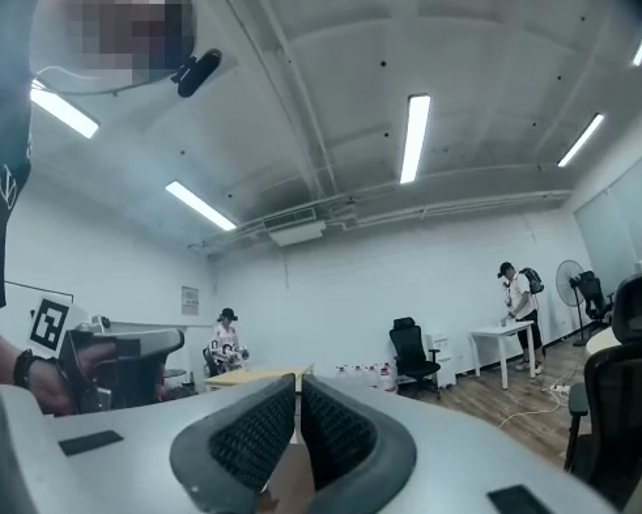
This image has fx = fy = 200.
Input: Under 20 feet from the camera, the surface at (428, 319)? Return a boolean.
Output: True
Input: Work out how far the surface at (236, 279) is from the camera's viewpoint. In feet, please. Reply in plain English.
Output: Looks like 13.4 feet.
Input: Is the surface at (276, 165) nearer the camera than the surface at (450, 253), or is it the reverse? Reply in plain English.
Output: The surface at (276, 165) is the nearer one.
